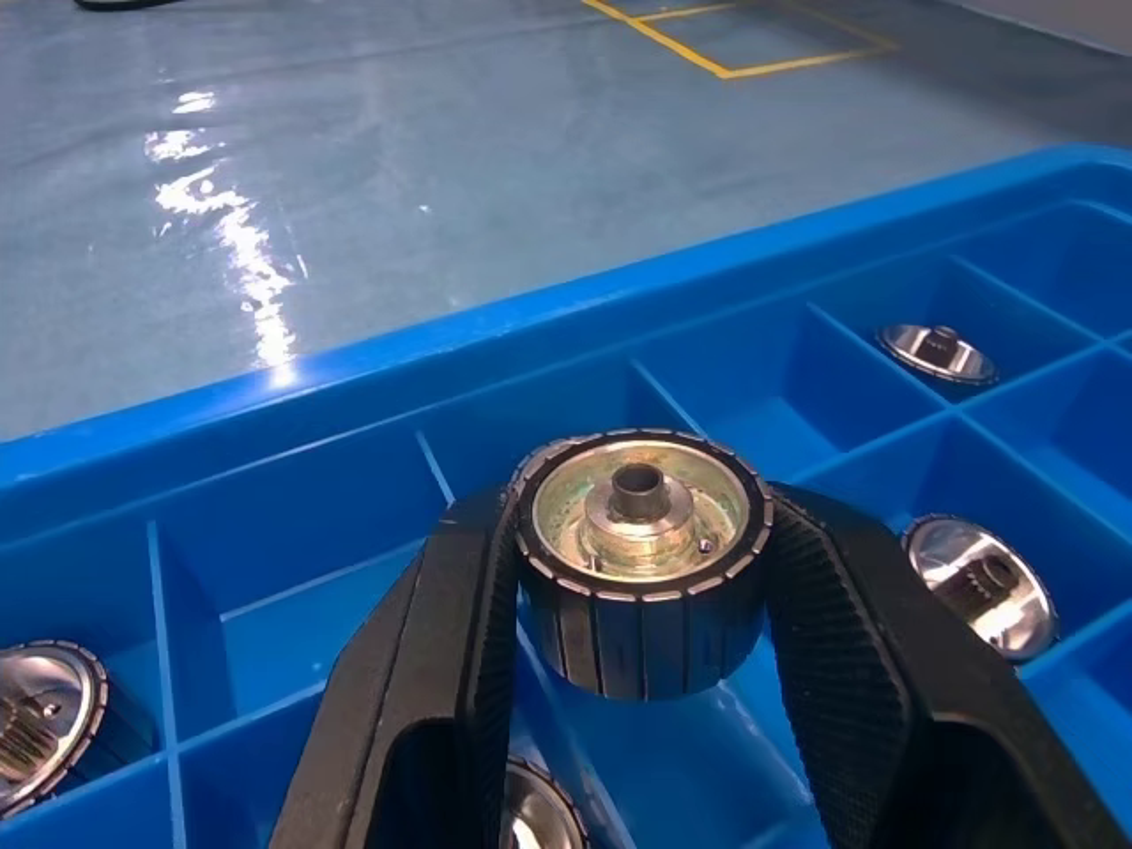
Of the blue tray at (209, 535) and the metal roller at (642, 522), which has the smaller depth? The metal roller
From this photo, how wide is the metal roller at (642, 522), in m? 0.028 meters
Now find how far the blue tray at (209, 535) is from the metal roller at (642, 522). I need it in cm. 10.0 centimeters
